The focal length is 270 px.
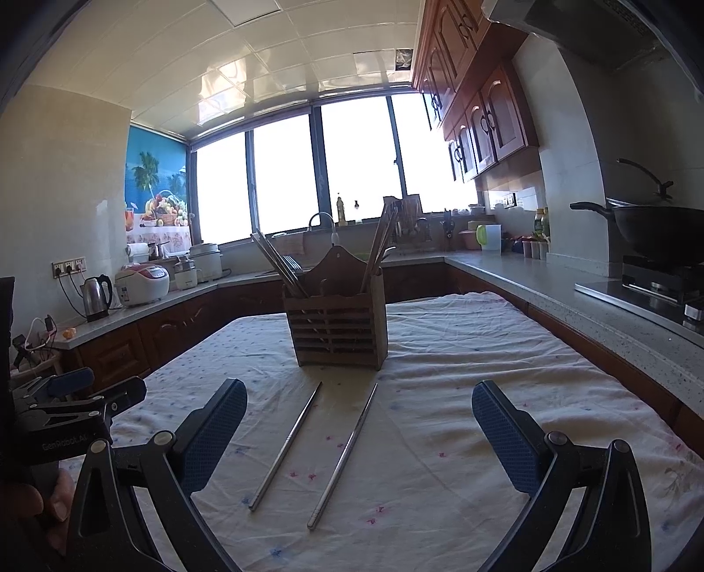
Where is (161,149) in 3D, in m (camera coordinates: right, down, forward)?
(-1.770, -1.374, 1.667)

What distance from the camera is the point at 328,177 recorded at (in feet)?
6.943

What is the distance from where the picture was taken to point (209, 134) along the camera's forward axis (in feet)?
6.695

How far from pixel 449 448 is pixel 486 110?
1.416 metres

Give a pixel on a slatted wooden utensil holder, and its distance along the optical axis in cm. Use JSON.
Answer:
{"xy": [339, 332], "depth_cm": 40.3}

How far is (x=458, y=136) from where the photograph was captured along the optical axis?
58.84 inches

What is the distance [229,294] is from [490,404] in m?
1.774

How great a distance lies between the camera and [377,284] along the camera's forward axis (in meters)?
0.397

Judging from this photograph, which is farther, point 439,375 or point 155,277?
point 155,277

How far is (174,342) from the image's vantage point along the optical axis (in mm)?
1183

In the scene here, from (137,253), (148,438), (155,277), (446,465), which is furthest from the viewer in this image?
(137,253)

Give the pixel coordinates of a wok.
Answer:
(660, 228)

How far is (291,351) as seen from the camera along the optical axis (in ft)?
1.656

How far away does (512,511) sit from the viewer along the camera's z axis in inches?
4.96

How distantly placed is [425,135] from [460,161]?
58.4 cm

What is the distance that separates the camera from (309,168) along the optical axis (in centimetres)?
211.9

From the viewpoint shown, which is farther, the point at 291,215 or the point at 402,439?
the point at 291,215

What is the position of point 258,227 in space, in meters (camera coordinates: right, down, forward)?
(-0.897, -0.675, 2.264)

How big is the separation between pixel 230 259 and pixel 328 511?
92.18 inches
